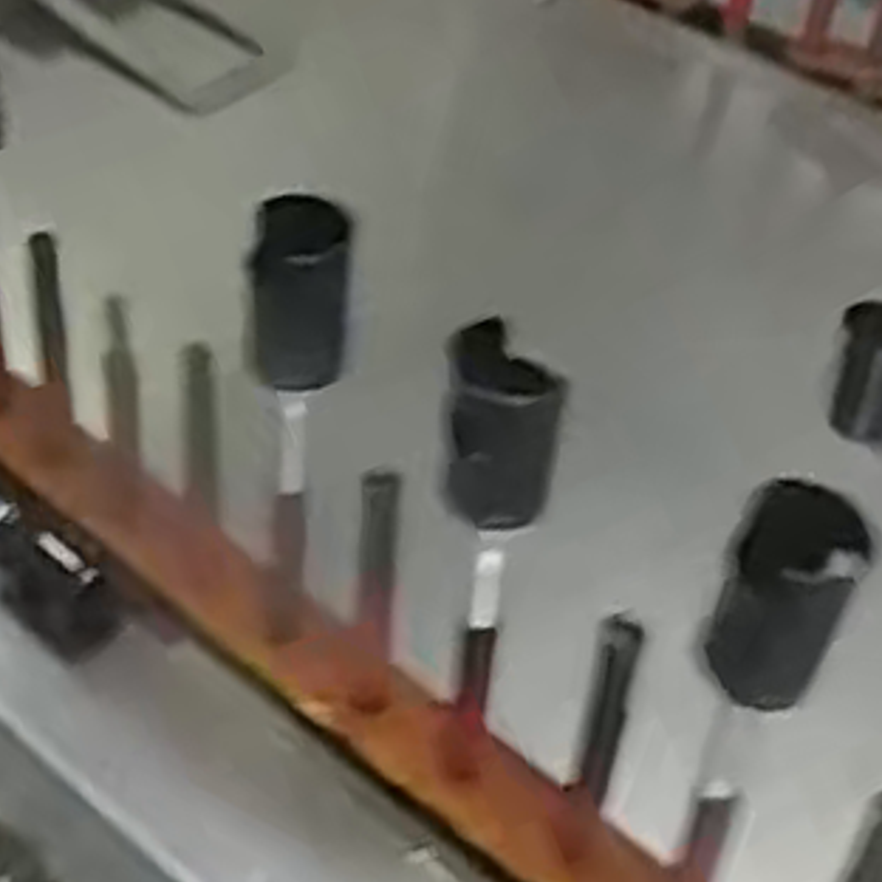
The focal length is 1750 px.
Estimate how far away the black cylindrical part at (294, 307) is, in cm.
67.6
